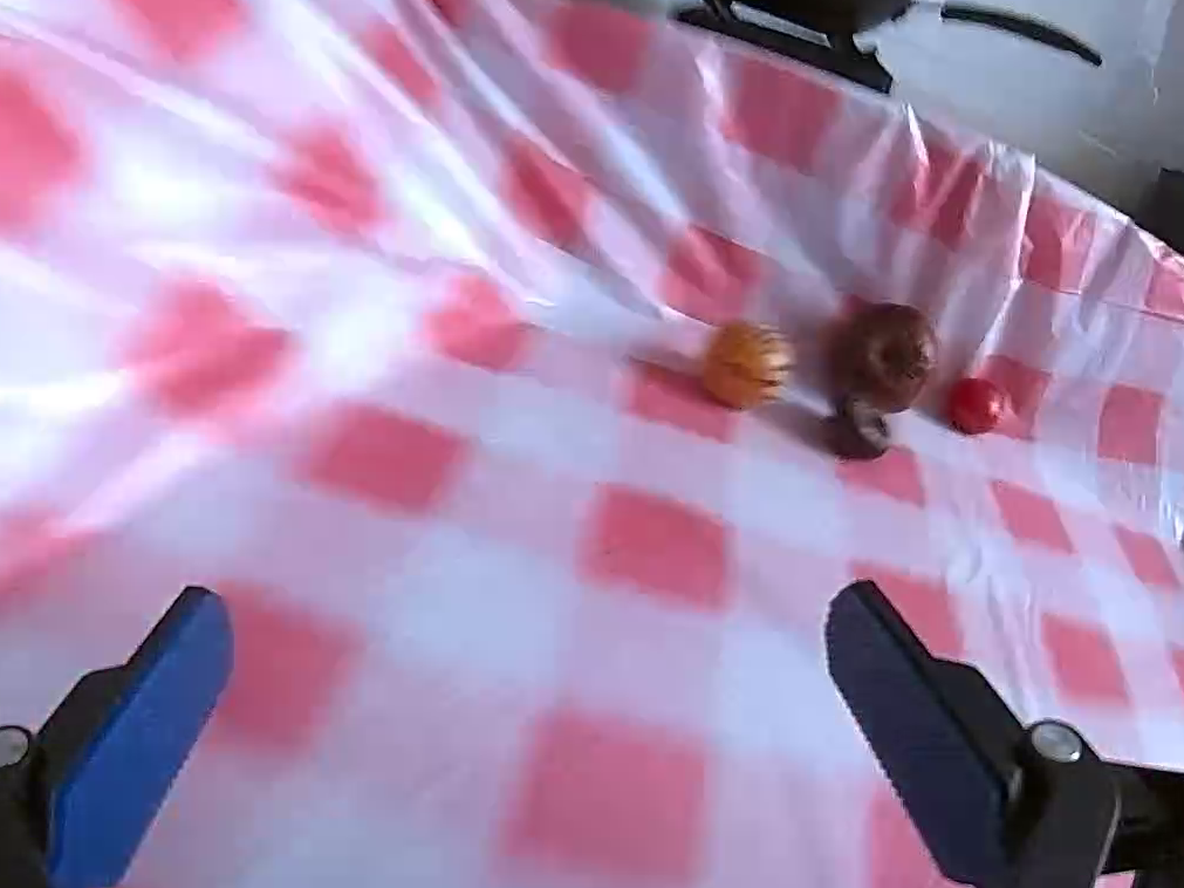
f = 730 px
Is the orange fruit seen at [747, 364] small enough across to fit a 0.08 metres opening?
yes
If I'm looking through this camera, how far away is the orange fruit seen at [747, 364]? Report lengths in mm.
approximately 350 millimetres
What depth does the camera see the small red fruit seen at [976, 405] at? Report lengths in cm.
approximately 39.6 centimetres
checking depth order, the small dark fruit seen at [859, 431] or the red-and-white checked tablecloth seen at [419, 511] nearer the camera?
the red-and-white checked tablecloth
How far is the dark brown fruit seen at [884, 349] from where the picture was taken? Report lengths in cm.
approximately 37.1 centimetres
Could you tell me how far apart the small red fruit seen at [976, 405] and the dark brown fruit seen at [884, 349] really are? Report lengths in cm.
approximately 9.2 centimetres
